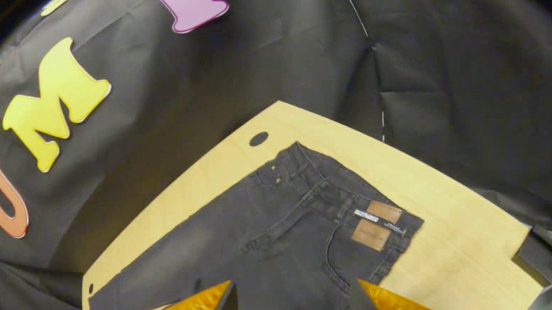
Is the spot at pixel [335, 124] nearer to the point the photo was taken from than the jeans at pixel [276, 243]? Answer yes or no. No.
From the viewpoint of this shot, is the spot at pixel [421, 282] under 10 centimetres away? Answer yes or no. No.
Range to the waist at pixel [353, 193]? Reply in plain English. Depth: 29.0 centimetres.
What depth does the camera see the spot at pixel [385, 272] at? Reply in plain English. Maybe 19.1 centimetres.
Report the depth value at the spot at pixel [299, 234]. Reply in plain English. About 27.9 centimetres from the camera.
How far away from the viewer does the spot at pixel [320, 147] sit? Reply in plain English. About 42.1 centimetres.
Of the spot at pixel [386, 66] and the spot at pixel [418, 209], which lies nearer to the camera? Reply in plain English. Should be the spot at pixel [418, 209].
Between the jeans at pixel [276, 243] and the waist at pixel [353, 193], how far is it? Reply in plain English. Estimated: 13.3 centimetres.
